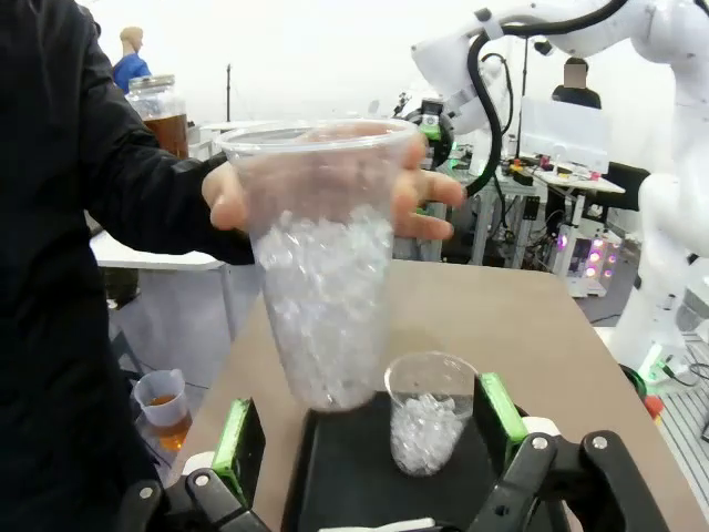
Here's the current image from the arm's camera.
Depth to point (x=503, y=419), please. (Unit: centimetres) Leave out the unit. Answer: 10.9
Is point (x=667, y=48) nearer than 94 cm to the camera or not? Answer: yes
Taking depth into account, what's the distance between point (x=561, y=213) and point (x=524, y=193)? (Unit: centimetres) Leave out the unit. Answer: 64.8
Would you say point (x=532, y=131) or point (x=561, y=213) is farther from the camera? Answer: point (x=561, y=213)
From the camera, how far is point (x=699, y=400)? (Unit: centimetres) Leave out the unit. Answer: 60.9
Depth estimate for point (x=524, y=193), please. (Unit: centimetres) Leave out the unit. Answer: 218.5
So how far is point (x=699, y=400) from point (x=667, y=48)? (Unit: centimetres) Leave out the unit. Answer: 69.1
How far away from the viewer does point (x=685, y=400) sit? (Unit: centimetres) Leave out the unit. Answer: 61.5
